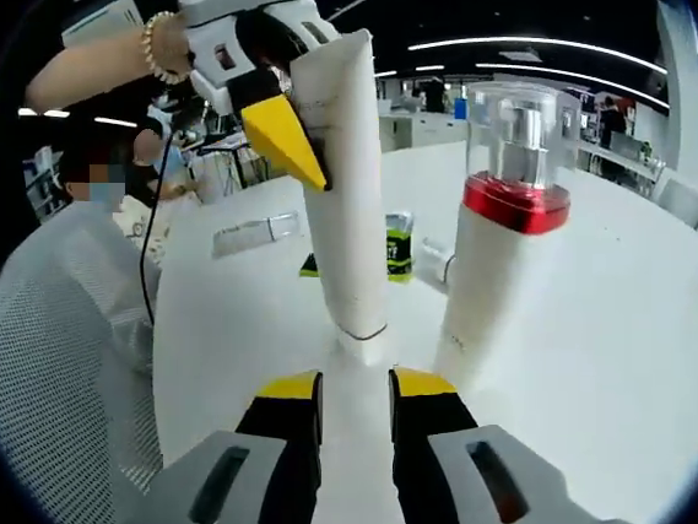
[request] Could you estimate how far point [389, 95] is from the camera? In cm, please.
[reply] It's about 478.2 centimeters away.
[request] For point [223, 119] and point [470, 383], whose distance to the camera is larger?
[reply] Point [223, 119].
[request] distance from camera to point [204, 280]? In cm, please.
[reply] It's 28.7 centimeters away.
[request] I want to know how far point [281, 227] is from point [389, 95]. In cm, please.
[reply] About 579.0 centimeters.
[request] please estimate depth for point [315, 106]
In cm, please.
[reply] 9.5 centimeters from the camera.
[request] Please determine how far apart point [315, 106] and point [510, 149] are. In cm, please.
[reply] Roughly 7.9 centimeters in a straight line.
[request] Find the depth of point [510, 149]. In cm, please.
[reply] Roughly 7.0 centimeters from the viewpoint.
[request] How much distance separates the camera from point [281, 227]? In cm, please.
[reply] Close to 34.3 centimeters.
